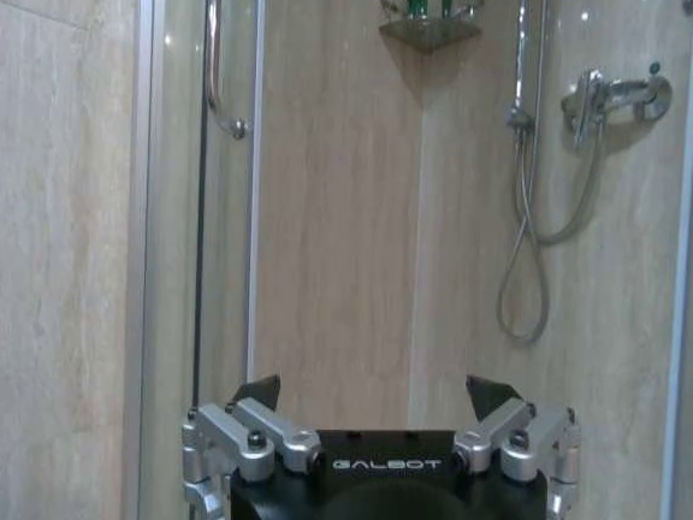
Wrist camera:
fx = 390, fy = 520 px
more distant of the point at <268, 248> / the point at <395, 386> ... The point at <395, 386>.
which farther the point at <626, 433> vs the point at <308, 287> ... The point at <308, 287>.
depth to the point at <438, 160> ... 1.293 meters.
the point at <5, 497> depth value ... 0.753 meters.
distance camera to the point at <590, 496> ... 0.890 meters.
